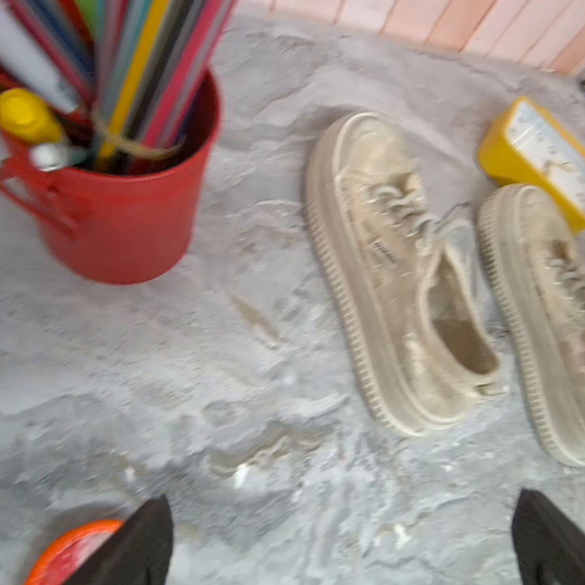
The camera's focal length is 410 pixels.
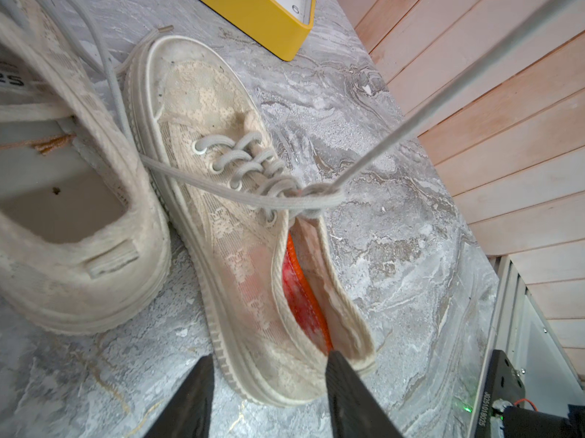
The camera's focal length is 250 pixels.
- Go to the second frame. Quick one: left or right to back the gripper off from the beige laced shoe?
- right
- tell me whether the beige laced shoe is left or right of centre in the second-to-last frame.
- right
